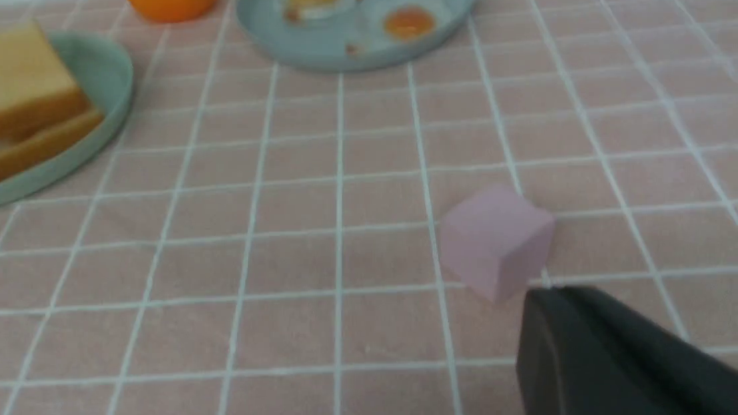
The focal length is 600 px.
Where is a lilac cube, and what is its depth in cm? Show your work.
Pixel: (494, 240)
Edge pixels: (454, 206), (539, 272)
Size in pixels = √((539 - 454)² + (272 - 206)²) = 108 px
True size ≈ 5.0 cm
Distance from the camera = focal length × true size / size in pixels = 600 × 5.0 / 108 = 27.8 cm
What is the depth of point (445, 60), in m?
0.42
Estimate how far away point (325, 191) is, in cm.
34.1
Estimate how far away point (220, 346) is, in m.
0.28
